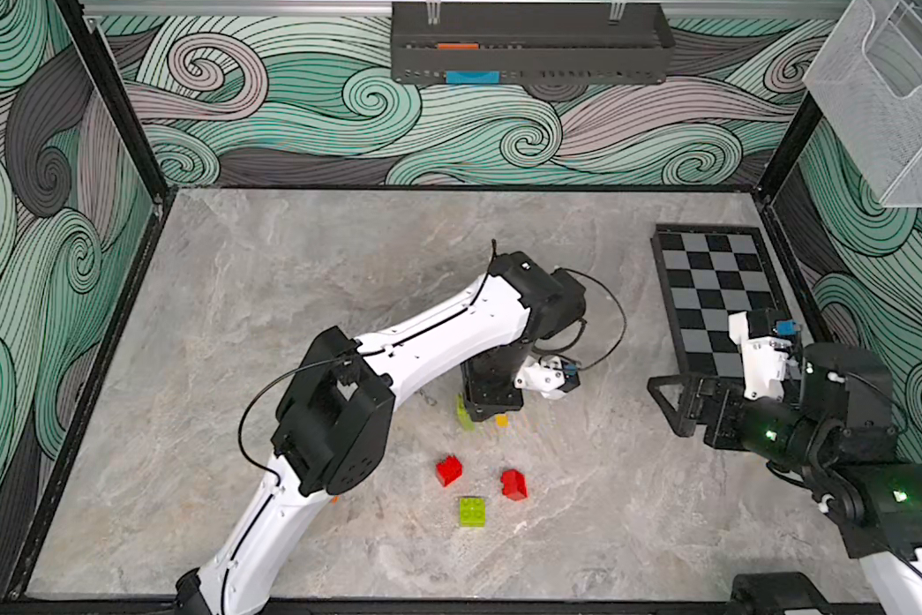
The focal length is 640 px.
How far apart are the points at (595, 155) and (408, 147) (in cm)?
35.9
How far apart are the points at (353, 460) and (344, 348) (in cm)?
9.3
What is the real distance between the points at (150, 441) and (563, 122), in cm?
85.7
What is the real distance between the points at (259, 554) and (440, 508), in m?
0.313
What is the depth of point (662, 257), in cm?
108.4
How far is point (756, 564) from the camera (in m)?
0.808
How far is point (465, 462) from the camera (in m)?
0.896
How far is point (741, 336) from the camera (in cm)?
66.2
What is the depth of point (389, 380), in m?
0.543
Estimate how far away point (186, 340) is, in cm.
102.7
